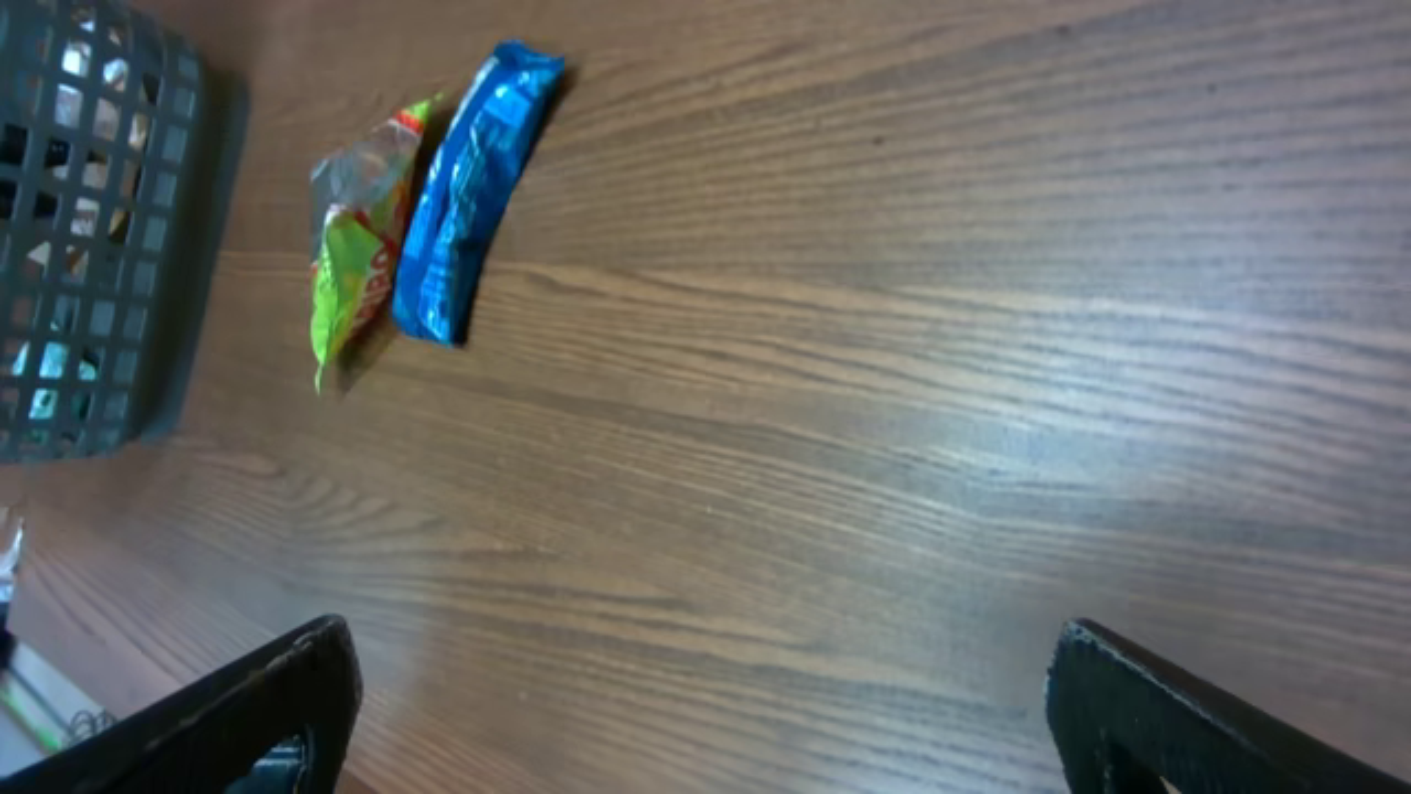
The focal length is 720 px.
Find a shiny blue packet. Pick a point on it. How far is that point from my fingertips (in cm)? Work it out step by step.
Where the fingertips would meet: pixel (697, 656), depth ≈ 9.5 cm
Shiny blue packet: pixel (477, 164), depth ≈ 42.1 cm
Ahead = object depth − fingertip depth = 42.1 − 9.5 = 32.6 cm
Right of the fingertips ≈ -13.1 cm
Down from the fingertips ≈ -17.0 cm
Distance = √(ahead² + right² + down²) = √(32.6² + (-13.1)² + (-17.0)²) = 39.0 cm
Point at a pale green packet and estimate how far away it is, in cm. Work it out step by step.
Location: (360, 179)
Opposite edges: (316, 231), (398, 250)
Size in pixels = √((398 − 316)² + (250 − 231)²) = 84 px
True size ≈ 4.9 cm
Distance = focal length × true size / size in pixels = 720 × 4.9 / 84 = 42.0 cm
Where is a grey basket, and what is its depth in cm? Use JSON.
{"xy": [120, 111], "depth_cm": 51.6}
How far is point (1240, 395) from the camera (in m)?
0.255
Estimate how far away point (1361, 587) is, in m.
0.234
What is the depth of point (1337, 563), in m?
0.238
